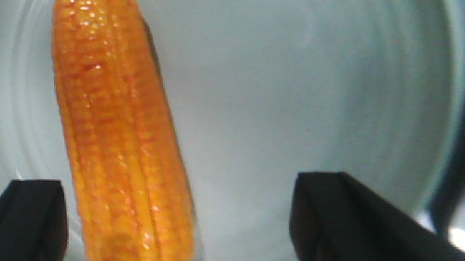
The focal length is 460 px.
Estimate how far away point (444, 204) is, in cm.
14.8
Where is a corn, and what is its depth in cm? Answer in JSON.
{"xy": [129, 180], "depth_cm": 16.8}
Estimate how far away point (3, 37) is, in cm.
21.4
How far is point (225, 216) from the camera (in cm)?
19.6
